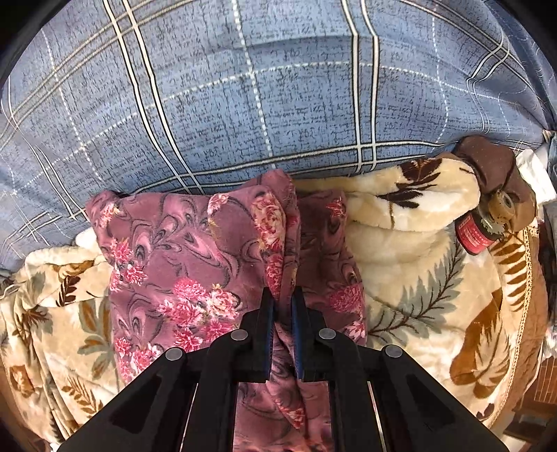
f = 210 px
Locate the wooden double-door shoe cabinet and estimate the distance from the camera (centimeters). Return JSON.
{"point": null, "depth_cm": null}
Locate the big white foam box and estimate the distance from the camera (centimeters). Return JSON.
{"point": null, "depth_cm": null}
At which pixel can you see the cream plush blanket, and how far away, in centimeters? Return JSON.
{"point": [411, 278], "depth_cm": 19}
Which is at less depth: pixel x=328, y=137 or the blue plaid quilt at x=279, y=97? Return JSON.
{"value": "blue plaid quilt at x=279, y=97"}
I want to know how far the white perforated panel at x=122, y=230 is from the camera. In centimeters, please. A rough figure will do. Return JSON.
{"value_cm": null}
